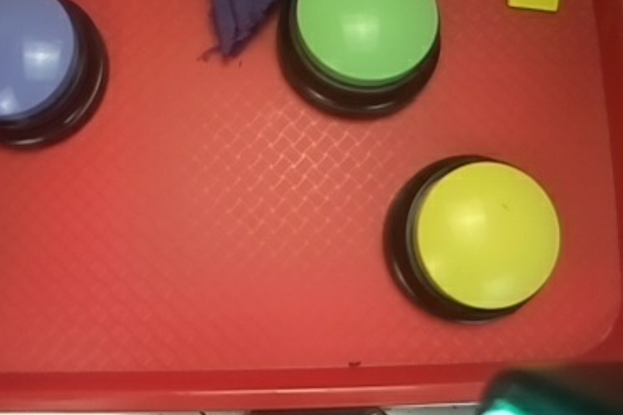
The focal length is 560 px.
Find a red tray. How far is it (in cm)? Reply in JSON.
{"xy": [178, 256], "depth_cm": 29.3}
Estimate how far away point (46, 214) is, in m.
0.292
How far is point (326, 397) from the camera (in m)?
0.275
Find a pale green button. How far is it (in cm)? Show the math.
Position in the image: (365, 7)
Edge pixels: (298, 18), (437, 18)
Size in pixels = 437 - 298 = 139 px
Actual size: about 6.9 cm
Depth = focal length * actual size / size in pixels = 560 * 6.9 / 139 = 27.8 cm
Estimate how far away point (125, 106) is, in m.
0.297
